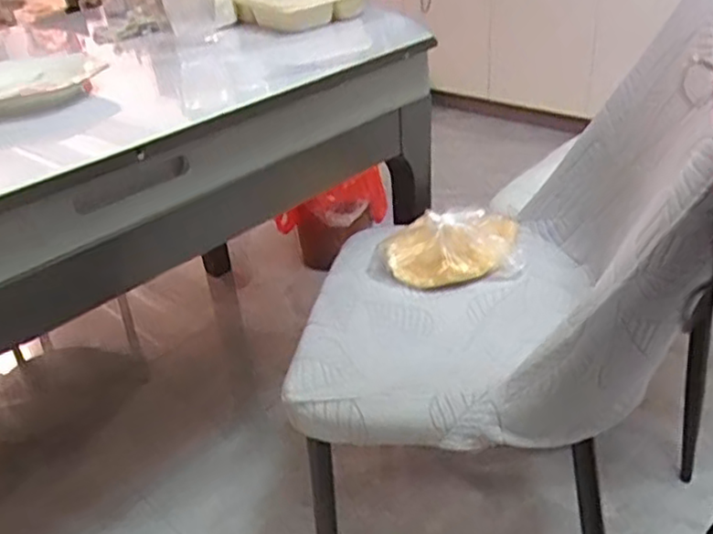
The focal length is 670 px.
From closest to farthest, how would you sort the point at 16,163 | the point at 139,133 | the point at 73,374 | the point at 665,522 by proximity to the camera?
the point at 16,163
the point at 139,133
the point at 665,522
the point at 73,374

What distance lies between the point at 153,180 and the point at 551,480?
84.6cm

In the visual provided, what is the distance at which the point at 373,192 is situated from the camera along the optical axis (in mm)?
1580

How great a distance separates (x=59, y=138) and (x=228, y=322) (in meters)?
0.99

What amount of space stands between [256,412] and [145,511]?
1.110 feet

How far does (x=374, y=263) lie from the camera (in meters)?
0.97

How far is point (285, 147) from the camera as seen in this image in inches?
34.59

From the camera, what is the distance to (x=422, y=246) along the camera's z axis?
3.058ft

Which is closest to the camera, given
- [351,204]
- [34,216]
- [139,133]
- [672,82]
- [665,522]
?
[34,216]

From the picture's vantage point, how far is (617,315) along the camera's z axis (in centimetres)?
63.8

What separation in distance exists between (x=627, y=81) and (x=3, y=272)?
76.2 cm

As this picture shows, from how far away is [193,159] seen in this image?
0.78 metres

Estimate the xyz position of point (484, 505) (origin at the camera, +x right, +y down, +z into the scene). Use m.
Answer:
(0.220, 0.407, 1.149)

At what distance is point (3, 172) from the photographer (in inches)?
33.07

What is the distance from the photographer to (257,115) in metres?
0.81

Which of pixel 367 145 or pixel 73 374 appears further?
pixel 73 374

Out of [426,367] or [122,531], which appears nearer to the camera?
[426,367]

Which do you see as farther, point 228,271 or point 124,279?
point 228,271

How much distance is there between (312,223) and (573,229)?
0.83 meters

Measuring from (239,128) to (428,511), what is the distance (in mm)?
722

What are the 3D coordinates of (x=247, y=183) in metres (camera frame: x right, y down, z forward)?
(-0.140, -0.107, 0.861)

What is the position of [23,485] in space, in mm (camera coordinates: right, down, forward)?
(-690, 452, 1391)

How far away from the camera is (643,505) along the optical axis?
3.642 ft
